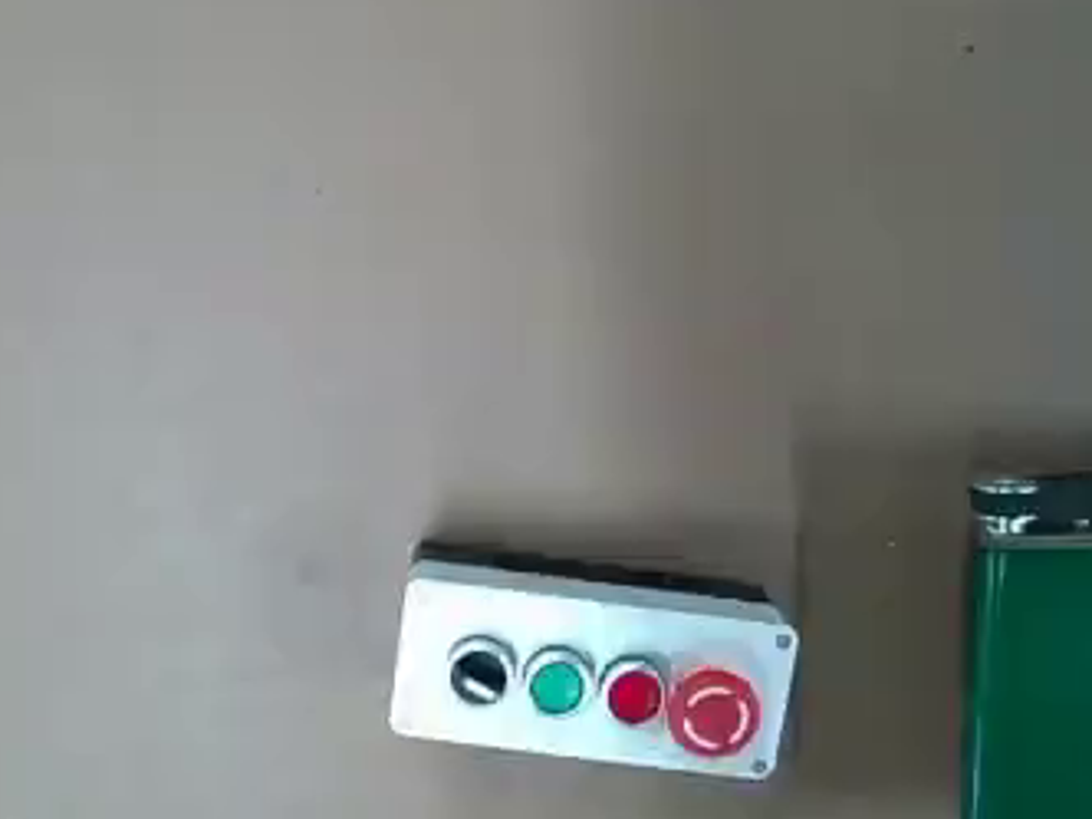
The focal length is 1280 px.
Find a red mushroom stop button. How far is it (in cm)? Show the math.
Pixel: (712, 715)
Endpoints: (669, 712), (758, 712)
Size in pixels = 758 − 669 = 89 px
Real size ≈ 3.7 cm
Distance from the camera = focal length × real size / size in pixels = 1280 × 3.7 / 89 = 53.2 cm
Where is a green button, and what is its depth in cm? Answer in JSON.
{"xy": [557, 689], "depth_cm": 54.1}
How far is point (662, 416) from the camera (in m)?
0.600
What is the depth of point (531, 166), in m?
0.580
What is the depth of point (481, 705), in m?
0.544
